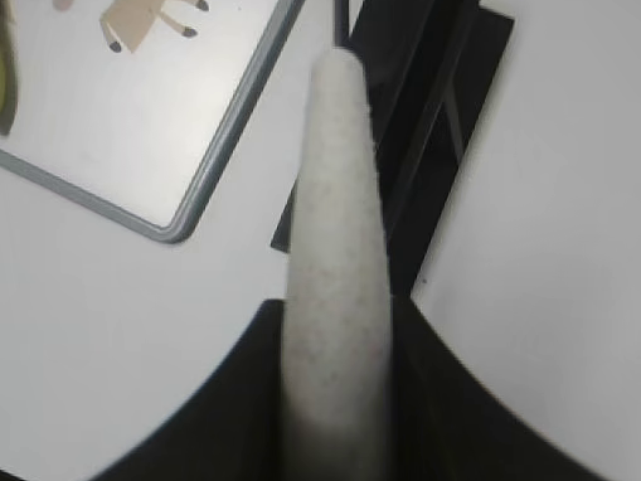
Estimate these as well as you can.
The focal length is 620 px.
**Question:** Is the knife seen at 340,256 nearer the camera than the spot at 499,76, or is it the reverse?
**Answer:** The knife seen at 340,256

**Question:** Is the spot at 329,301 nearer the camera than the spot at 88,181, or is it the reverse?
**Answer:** The spot at 329,301

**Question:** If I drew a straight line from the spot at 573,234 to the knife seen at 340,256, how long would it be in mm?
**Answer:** 257 mm

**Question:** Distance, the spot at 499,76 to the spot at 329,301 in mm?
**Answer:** 262 mm

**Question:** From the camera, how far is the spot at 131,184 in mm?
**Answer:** 324 mm

